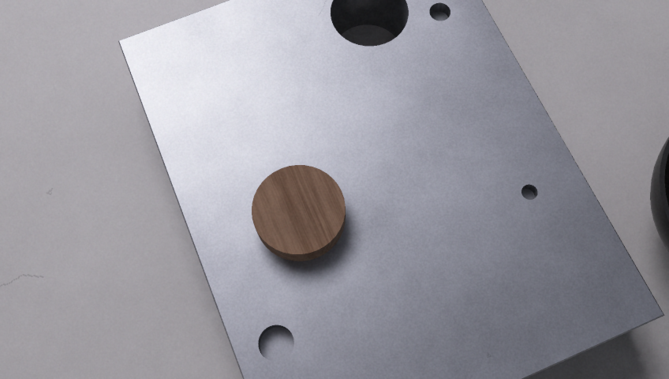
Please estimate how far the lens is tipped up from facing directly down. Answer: 19 deg.
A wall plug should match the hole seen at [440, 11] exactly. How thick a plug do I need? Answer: 0.3in.
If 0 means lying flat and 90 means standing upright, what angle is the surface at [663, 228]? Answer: 80 deg.
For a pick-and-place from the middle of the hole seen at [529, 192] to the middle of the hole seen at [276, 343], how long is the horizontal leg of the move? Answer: 4.4in.
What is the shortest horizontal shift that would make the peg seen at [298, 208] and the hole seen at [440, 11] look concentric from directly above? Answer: 4.2in.
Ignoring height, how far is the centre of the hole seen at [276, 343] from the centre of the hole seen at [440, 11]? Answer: 5.9in.
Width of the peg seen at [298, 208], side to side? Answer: 1.4in.
